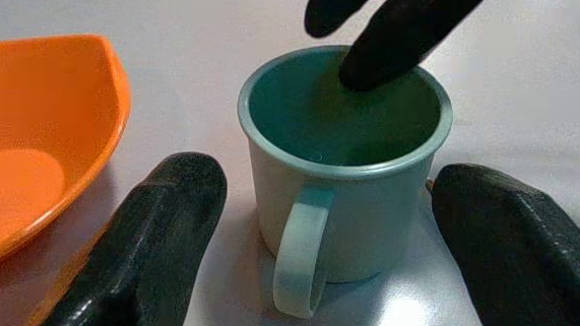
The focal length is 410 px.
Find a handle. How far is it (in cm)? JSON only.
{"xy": [299, 282], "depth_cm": 13.1}
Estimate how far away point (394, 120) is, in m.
0.19
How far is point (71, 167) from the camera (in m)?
0.24
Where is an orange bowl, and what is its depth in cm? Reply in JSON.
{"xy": [75, 87], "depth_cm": 24.5}
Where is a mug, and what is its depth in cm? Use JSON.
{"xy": [341, 157], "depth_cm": 21.7}
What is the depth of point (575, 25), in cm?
36.7
